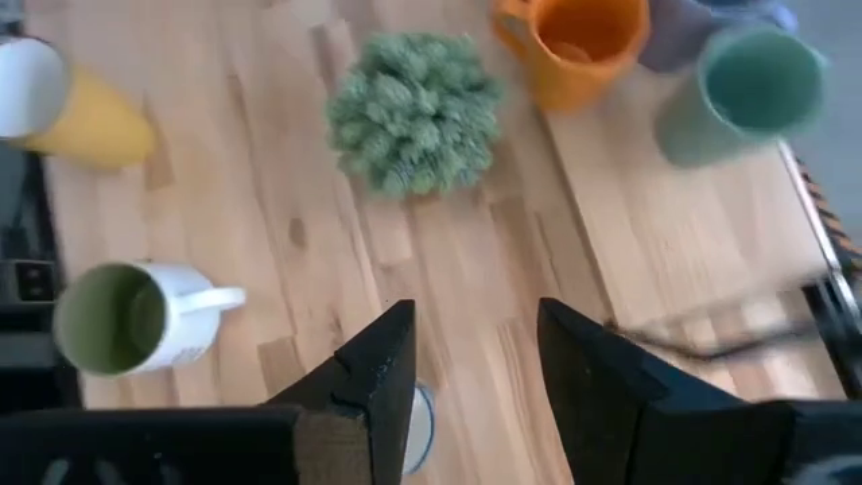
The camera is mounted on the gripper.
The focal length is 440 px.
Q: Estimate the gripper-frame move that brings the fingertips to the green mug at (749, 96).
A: Right: 24.5 centimetres, up: 4.4 centimetres, forward: 27.9 centimetres
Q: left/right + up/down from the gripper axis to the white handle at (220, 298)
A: Left: 19.9 centimetres, down: 12.1 centimetres
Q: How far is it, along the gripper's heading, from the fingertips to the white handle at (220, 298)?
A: Approximately 23.8 centimetres
